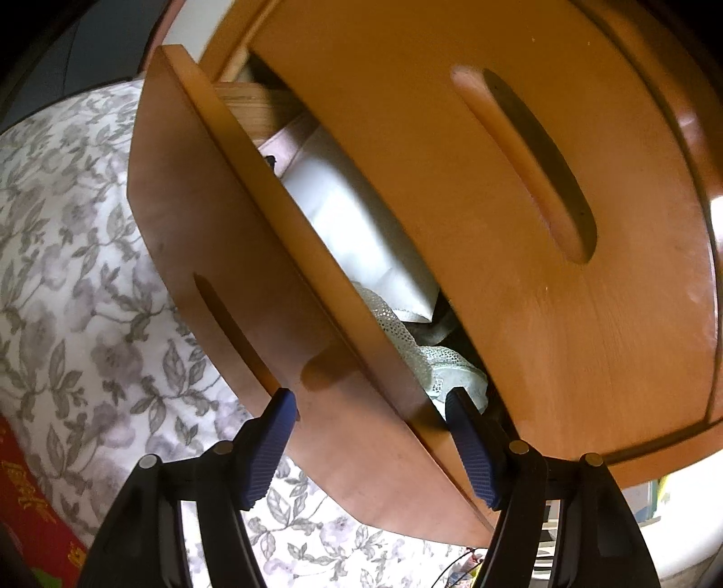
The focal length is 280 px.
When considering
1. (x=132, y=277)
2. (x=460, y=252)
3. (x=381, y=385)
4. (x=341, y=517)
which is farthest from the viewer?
(x=341, y=517)

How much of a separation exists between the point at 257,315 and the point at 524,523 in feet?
0.396

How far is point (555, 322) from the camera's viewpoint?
11.1cm

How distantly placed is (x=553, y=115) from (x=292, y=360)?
15.2cm

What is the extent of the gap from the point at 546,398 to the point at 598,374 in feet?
0.115

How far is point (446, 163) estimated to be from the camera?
0.104 metres

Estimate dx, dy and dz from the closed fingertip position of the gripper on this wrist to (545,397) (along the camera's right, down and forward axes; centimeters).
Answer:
(10.3, 0.9, 0.3)

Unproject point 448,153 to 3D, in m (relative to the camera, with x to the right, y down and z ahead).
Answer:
(0.036, -0.072, 0.101)

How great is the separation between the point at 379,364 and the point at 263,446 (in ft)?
0.164

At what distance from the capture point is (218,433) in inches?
10.43

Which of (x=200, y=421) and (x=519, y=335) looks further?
(x=200, y=421)

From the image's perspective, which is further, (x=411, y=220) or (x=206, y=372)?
(x=206, y=372)

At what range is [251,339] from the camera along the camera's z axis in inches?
4.98

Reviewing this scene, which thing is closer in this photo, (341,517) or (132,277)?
(132,277)

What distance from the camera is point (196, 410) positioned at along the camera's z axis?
0.258 m

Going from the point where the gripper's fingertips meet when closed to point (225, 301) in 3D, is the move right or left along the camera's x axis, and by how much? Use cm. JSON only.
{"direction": "left", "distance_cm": 7.1}

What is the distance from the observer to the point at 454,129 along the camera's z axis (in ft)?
0.308

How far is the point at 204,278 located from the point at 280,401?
0.256ft

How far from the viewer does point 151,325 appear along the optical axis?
0.249 meters

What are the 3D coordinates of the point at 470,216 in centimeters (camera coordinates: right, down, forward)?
(4.7, -4.6, 11.1)

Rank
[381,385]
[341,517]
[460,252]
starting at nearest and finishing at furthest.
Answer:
1. [381,385]
2. [460,252]
3. [341,517]

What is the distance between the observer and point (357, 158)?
12.3 cm

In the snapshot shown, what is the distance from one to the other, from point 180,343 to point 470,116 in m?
0.337

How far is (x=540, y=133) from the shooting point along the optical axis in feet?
0.250

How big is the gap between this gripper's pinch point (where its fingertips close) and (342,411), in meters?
0.018

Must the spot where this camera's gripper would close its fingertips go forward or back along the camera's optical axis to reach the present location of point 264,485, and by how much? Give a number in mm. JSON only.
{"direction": "back", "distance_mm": 55}

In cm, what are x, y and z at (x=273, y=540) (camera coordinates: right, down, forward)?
(-11.6, 27.7, 25.0)
